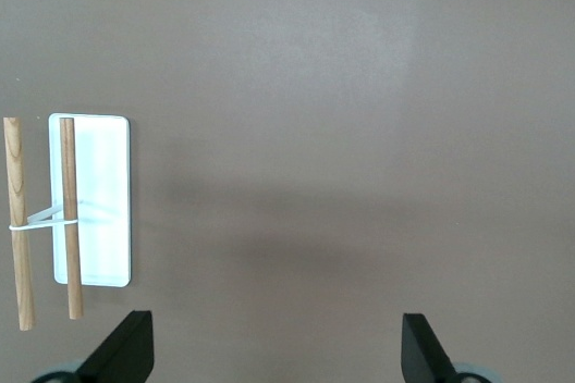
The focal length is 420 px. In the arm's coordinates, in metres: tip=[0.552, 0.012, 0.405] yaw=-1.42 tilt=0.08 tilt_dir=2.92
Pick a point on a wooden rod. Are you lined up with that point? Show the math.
Wooden rod: pixel (13, 131)
Going straight down, the gripper lands at: (307, 160)
Error right in the picture: about -0.278 m
Error up in the picture: about 0.058 m
Picture right, in the arm's axes = (cos(yaw), sin(yaw)) = (cos(-1.42), sin(-1.42)) = (0.150, -0.989)
Picture up, in the arm's axes = (-sin(yaw), cos(yaw)) = (0.989, 0.150)
Move = error right * picture right + error up * picture up = -0.278 * (0.150, -0.989) + 0.058 * (0.989, 0.150) = (0.016, 0.284) m
New position = tip + move = (0.552, 0.012) + (0.016, 0.284) = (0.568, 0.296) m
Length of the move = sqrt(0.016^2 + 0.284^2) = 0.284 m
Lined up (within 0.02 m)? 0.284 >= 0.02, so no
